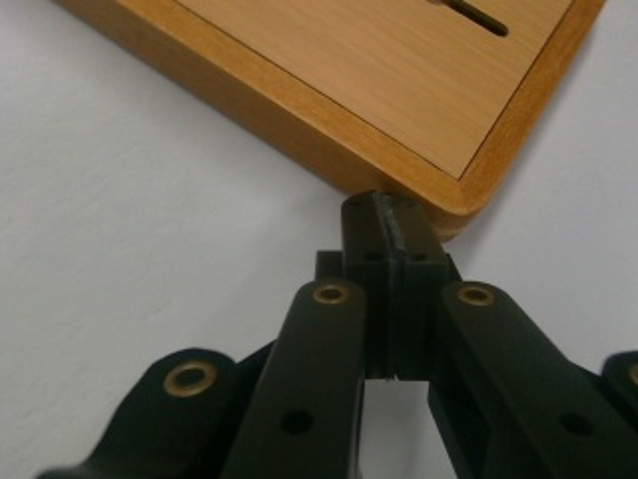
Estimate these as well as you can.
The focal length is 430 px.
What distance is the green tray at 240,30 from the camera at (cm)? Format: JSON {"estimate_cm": null}
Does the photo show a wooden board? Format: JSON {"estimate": true}
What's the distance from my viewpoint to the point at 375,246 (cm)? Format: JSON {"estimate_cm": 8.0}
